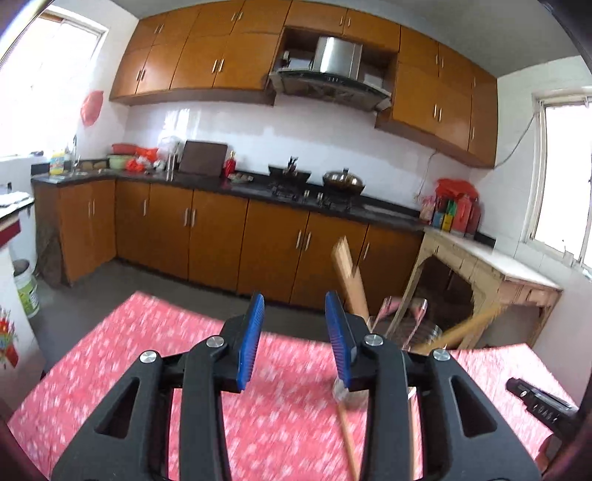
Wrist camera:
The estimated distance from pixel (393, 251) to the red tablecloth near (139, 333) is 1.42 m.
From the look of it, the red tablecloth near (139, 333) is 0.31 m from the camera.
Measured in 3D, the distance from pixel (224, 279) to pixel (439, 199) is 1.87 m.
